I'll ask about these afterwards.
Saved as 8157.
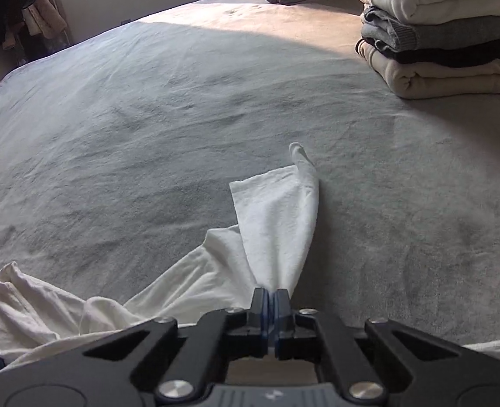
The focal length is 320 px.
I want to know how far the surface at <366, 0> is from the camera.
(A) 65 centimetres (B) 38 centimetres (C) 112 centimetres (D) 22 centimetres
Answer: B
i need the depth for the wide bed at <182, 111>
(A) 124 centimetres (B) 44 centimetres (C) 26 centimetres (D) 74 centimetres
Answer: B
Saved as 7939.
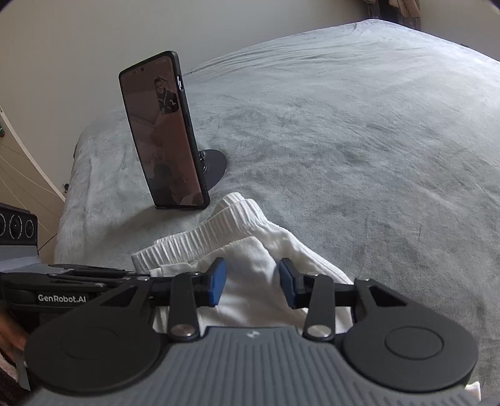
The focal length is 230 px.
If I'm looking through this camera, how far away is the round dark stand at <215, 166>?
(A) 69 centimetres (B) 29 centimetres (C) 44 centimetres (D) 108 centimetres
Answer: B
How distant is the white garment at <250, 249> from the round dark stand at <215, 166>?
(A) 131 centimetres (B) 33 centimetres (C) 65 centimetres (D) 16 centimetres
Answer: D
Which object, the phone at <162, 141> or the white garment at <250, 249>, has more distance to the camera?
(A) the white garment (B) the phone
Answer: B
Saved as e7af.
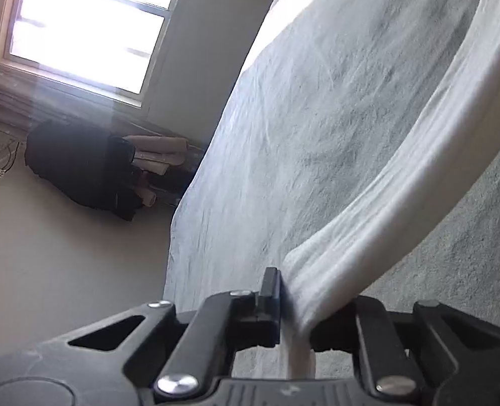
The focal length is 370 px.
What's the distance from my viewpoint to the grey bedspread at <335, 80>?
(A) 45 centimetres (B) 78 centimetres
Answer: A
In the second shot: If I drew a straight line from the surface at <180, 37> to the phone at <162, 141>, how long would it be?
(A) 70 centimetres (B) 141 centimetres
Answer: B
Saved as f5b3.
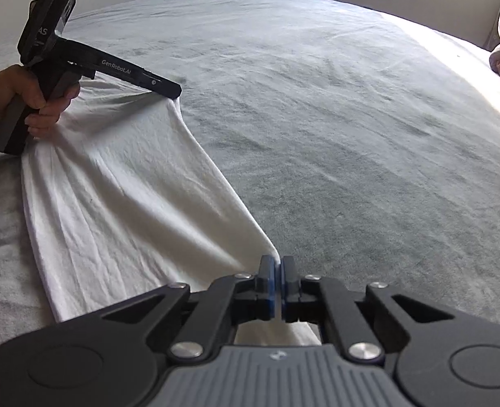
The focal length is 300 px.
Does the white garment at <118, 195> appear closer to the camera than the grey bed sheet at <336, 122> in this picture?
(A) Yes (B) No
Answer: A
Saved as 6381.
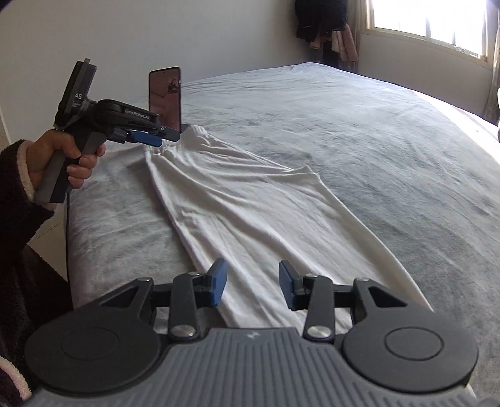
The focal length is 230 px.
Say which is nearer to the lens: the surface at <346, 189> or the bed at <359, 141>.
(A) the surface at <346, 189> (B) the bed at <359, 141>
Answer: A
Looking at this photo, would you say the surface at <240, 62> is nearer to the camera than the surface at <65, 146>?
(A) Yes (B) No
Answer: B
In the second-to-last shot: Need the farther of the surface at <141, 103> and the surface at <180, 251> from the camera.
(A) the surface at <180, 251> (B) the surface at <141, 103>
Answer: B
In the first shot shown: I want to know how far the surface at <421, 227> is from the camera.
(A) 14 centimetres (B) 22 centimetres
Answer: B
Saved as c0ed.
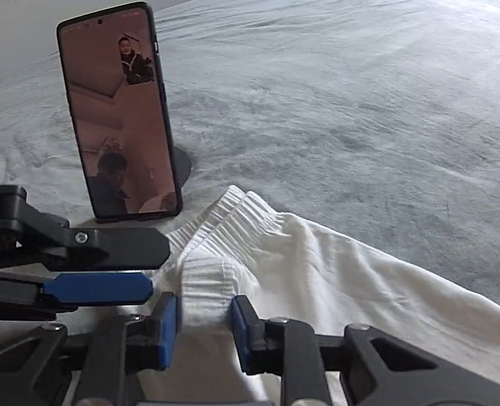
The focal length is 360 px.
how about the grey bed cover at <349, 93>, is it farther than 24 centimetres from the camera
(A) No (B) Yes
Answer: B
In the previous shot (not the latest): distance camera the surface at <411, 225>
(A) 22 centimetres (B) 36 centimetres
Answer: A
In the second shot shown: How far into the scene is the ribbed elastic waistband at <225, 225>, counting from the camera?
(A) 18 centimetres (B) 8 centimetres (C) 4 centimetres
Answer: A
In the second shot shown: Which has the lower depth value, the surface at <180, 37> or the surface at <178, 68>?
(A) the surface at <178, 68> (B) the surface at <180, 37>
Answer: A
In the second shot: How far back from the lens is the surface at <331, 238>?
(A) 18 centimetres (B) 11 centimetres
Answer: A
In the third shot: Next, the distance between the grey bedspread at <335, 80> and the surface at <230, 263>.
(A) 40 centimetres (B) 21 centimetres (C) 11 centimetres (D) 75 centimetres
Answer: A
